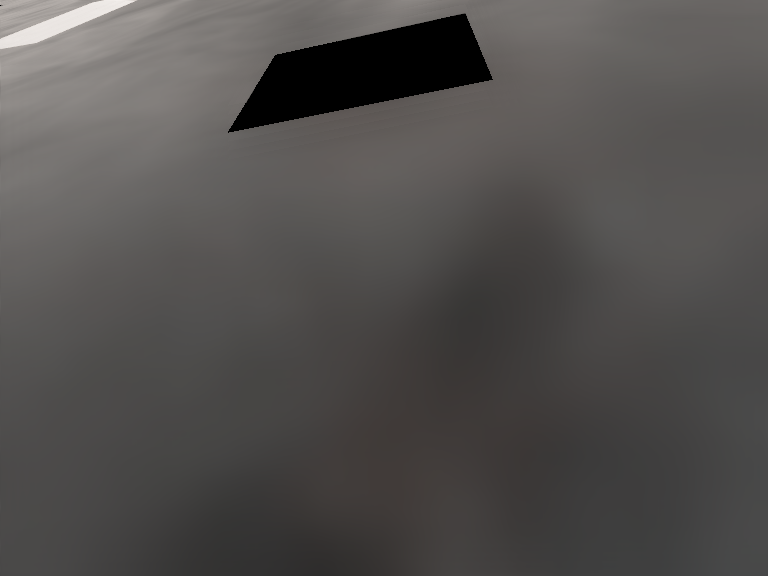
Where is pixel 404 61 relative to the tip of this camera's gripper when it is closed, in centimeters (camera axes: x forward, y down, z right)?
(-1.6, -5.6, 0.2)

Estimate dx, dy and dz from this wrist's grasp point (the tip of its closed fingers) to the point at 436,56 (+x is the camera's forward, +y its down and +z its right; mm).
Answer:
(-18, -56, 8)

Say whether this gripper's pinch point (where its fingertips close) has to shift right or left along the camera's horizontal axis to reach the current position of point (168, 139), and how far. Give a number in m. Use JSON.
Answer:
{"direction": "left", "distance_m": 0.047}

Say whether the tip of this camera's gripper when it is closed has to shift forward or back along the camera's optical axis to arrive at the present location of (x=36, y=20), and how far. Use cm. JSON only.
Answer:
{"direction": "forward", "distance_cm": 21.8}

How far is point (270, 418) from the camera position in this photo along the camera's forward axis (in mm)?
46

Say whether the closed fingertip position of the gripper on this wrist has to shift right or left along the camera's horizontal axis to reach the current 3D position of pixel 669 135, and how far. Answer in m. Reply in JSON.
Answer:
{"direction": "right", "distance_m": 0.034}

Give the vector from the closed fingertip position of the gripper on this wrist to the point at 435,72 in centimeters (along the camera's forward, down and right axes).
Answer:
(-2.5, -4.9, 0.7)

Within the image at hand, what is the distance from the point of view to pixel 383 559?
0.113 ft

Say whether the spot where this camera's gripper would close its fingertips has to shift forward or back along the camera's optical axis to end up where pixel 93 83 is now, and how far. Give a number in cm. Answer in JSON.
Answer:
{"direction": "forward", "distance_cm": 3.3}

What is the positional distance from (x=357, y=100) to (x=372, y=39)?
1.68 inches

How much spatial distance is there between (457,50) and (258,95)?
4.5 cm

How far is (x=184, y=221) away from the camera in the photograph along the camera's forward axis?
0.256 ft

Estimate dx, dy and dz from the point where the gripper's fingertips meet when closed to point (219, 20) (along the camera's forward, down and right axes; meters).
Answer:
(0.073, -0.110, -0.067)

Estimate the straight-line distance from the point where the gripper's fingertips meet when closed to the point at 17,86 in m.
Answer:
0.16

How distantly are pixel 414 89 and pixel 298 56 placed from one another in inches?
2.03

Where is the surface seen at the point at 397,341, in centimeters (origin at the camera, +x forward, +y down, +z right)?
(5.0, 0.5, 0.1)

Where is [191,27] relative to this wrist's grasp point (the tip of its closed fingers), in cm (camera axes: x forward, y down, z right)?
(7.4, -10.8, -7.8)

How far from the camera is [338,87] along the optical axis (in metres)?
0.11

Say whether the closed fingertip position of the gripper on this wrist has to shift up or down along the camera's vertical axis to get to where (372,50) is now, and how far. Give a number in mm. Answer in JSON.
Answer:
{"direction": "up", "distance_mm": 64}

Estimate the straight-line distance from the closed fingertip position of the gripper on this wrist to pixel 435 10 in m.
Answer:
0.09
